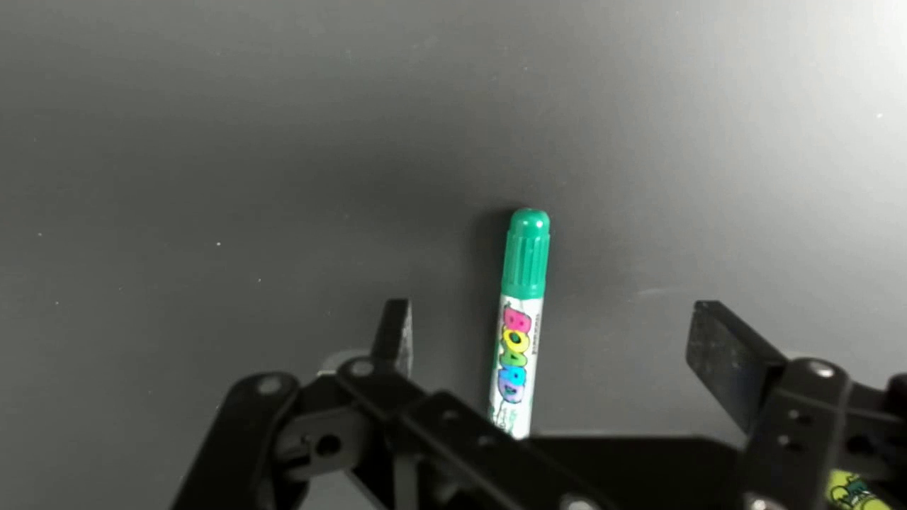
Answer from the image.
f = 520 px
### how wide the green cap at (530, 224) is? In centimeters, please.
1.6

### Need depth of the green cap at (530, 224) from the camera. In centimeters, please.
19.5

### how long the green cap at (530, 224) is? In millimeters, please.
34

